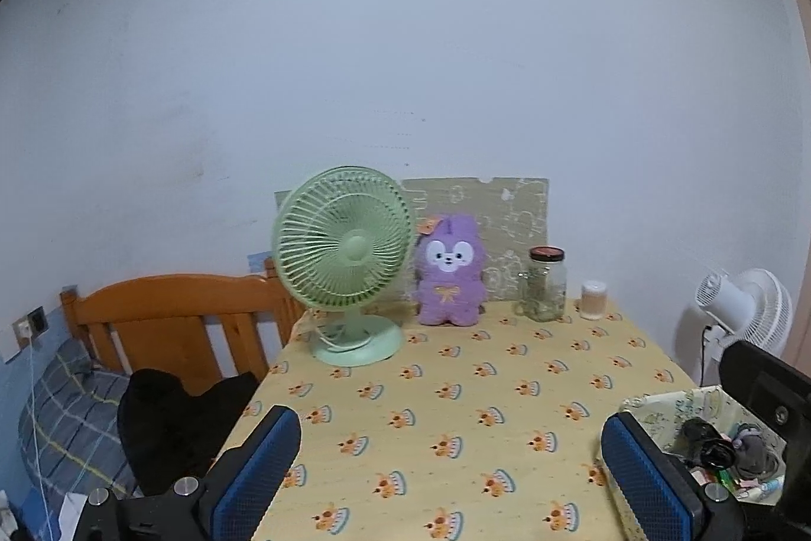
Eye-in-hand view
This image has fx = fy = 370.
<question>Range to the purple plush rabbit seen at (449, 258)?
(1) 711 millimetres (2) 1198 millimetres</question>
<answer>(1)</answer>
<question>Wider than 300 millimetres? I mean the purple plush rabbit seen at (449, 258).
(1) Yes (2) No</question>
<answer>(2)</answer>
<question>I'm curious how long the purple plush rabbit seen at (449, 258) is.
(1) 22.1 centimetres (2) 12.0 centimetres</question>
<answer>(1)</answer>
